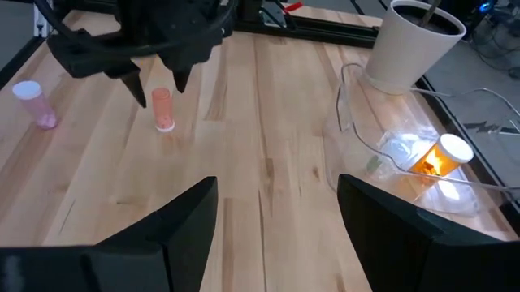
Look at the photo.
Splitting the image down the middle and listing items per half, on which half's list, left or right, does the orange bottle at (161, 96) appear? left
If the pinkish medicine bottle at (28, 92) and the orange bottle at (161, 96) were packed into a tray keeping their left-to-right order from the photo, which end would the orange bottle at (161, 96) go in, left or right? right
If the robot's leftward approach in the camera view was meant to end in line with the pinkish medicine bottle at (28, 92), which error did it make, overshot or stopped short? stopped short
